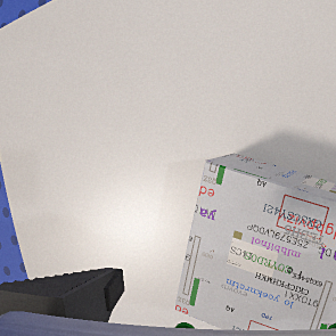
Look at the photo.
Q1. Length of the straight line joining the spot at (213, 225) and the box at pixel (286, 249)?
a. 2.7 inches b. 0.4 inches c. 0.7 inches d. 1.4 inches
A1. d. 1.4 inches

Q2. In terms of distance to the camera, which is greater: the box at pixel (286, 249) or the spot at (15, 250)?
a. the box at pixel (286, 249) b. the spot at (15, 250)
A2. b. the spot at (15, 250)

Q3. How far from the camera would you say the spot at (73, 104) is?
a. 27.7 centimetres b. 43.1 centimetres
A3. a. 27.7 centimetres

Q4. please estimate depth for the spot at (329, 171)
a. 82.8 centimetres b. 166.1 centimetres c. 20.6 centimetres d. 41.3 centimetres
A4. c. 20.6 centimetres

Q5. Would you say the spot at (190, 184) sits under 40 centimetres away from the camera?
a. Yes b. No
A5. a. Yes

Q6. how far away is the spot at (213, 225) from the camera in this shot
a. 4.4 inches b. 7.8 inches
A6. b. 7.8 inches

